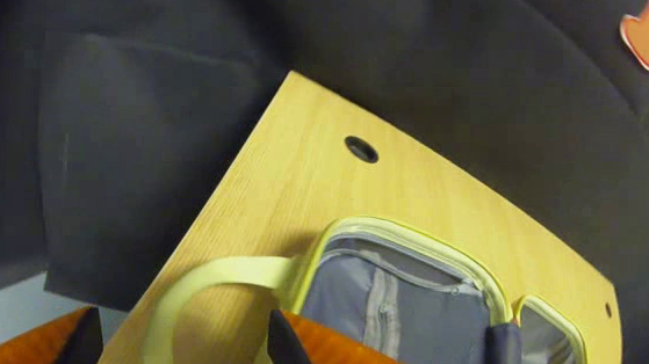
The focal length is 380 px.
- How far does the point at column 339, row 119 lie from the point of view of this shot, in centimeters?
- The depth is 55.7 cm.
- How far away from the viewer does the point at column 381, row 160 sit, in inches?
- I'd estimate 20.6 in.
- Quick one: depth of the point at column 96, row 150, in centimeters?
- It's 56.1 cm away.
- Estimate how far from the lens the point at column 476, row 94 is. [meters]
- The point at column 476, row 94 sits about 0.576 m away.
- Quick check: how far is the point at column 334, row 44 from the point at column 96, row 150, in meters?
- Looks like 0.463 m.
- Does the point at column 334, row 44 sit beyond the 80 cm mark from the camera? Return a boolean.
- false
